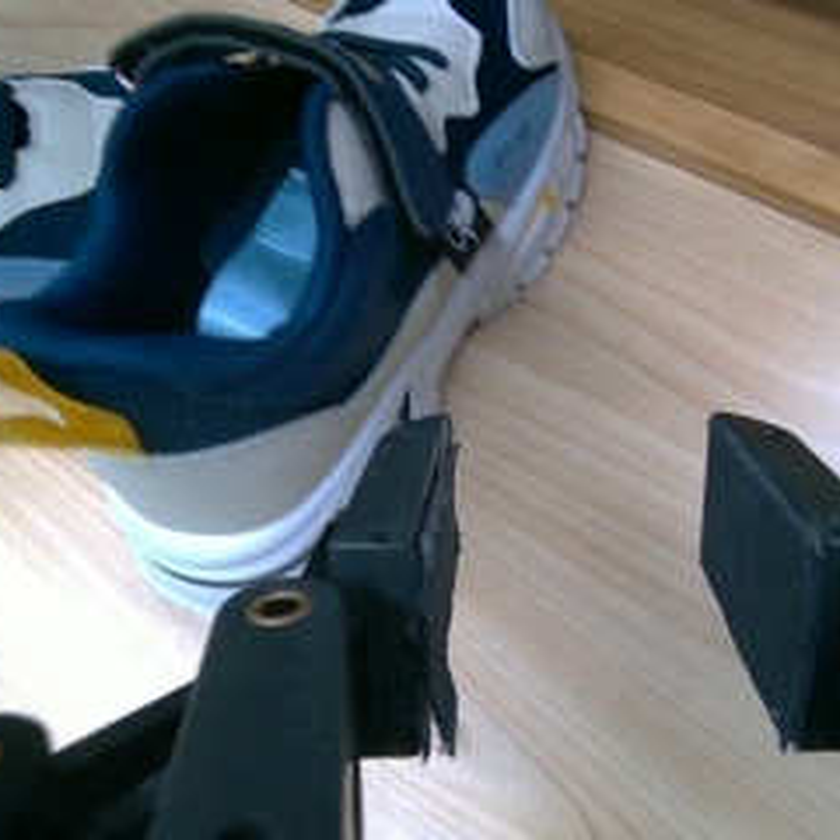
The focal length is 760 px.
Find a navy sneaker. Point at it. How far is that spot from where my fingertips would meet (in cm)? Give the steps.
Where the fingertips would meet: pixel (580, 464), depth ≈ 11.2 cm
Navy sneaker: pixel (344, 169), depth ≈ 16.0 cm
Ahead = object depth − fingertip depth = 16.0 − 11.2 = 4.8 cm
Right of the fingertips ≈ -4.6 cm
Down from the fingertips ≈ -5.9 cm
Total distance = √(ahead² + right² + down²) = √(4.8² + (-4.6)² + (-5.9)²) = 8.9 cm
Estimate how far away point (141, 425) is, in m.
0.147
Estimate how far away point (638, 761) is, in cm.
18.8
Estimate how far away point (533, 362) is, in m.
0.235
